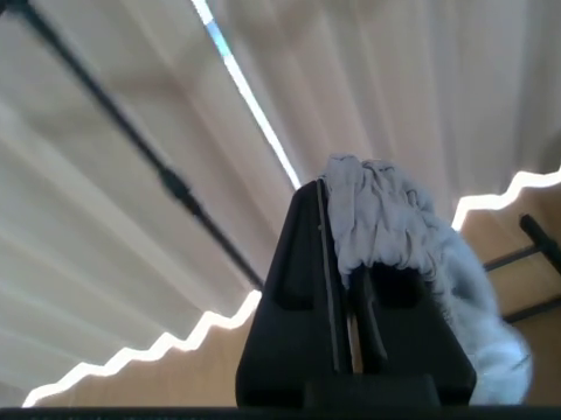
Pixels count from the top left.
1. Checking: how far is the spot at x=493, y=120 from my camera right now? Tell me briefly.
959mm or so.
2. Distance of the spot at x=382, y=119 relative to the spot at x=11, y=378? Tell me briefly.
Straight line: 1465mm.
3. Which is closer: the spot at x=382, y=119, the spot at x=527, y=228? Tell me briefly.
That would be the spot at x=382, y=119.
